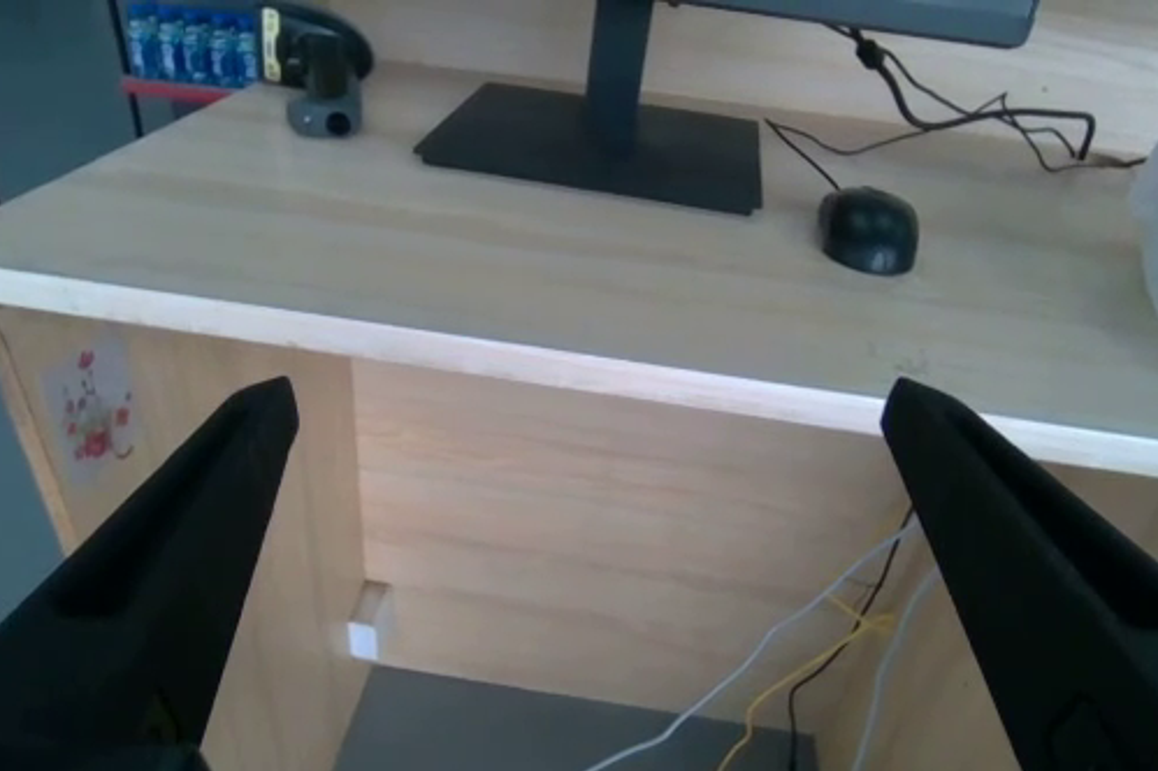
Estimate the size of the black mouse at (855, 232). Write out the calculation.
True size ≈ 5.2 cm
Edges: (820, 232), (917, 232)
Size in pixels = 917 − 820 = 97 px
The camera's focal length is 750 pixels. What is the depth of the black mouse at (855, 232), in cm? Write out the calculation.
Distance = focal length × true size ÷ size in pixels = 750 × 5.2 ÷ 97 = 40.2 cm
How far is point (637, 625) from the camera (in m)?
1.08
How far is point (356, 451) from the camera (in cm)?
94.2
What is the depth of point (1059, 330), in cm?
38.5
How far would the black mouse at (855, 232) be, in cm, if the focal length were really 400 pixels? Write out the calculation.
Distance = focal length × true size ÷ size in pixels = 400 × 5.2 ÷ 97 = 21.4 cm
